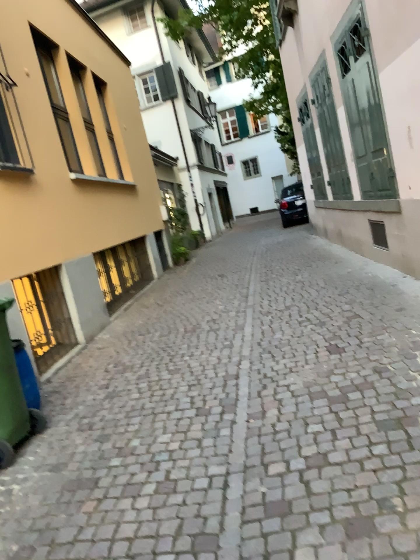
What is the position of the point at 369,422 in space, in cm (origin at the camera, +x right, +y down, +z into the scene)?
(86, 79, 250)

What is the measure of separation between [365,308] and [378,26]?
8.46 feet

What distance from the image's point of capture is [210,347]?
177 inches

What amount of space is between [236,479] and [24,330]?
8.09 ft

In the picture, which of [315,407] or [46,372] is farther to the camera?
[46,372]

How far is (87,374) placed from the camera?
4.42 metres

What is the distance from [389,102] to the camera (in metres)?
4.51

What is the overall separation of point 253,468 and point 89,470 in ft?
3.18

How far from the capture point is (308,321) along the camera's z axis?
15.0 feet

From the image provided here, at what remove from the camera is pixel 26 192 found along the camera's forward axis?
4.80 meters

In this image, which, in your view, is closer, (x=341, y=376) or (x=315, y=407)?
(x=315, y=407)

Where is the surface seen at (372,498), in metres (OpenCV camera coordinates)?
(0.68, 0.93, 1.93)

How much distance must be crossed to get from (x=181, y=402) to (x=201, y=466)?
0.88m

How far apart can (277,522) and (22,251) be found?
143 inches

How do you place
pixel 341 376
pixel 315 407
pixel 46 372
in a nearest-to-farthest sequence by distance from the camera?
pixel 315 407
pixel 341 376
pixel 46 372

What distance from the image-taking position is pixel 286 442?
2.54 m

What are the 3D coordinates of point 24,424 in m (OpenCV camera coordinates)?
(-1.25, 1.02, 3.15)

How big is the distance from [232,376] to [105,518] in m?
1.64

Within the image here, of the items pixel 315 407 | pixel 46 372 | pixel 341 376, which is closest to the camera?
pixel 315 407

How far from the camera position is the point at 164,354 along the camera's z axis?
454 cm

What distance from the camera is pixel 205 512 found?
212 cm

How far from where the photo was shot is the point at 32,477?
2717 mm
